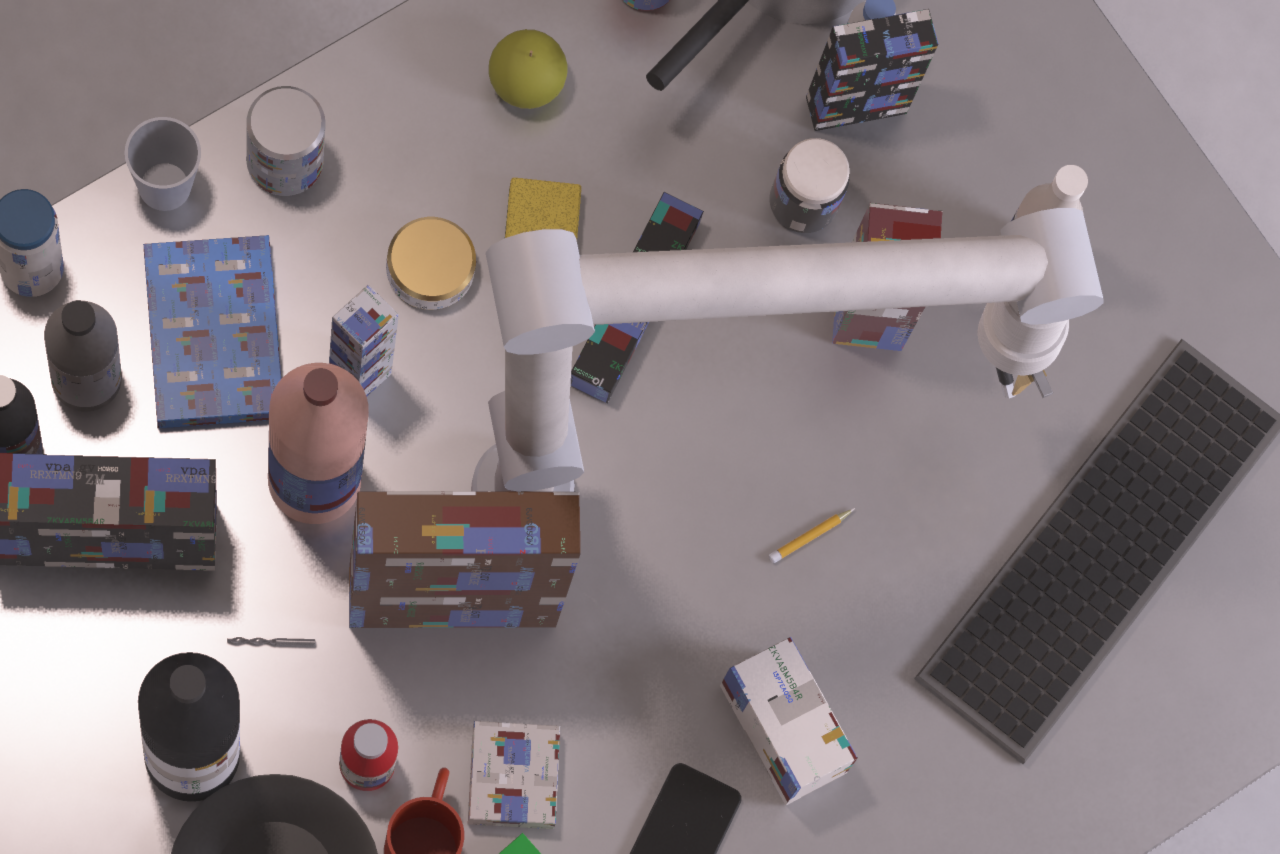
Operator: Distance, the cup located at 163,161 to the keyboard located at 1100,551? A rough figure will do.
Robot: about 1.0 m
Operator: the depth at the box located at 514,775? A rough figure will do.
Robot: about 3.6 m
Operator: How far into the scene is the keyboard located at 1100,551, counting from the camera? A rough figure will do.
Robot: about 3.8 m
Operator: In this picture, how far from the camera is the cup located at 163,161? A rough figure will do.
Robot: about 3.8 m
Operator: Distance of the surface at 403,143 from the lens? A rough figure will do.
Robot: about 3.8 m
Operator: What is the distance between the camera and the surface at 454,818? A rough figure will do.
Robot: about 3.6 m
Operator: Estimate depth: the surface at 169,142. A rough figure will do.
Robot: about 3.7 m
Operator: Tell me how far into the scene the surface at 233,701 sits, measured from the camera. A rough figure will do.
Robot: about 3.4 m
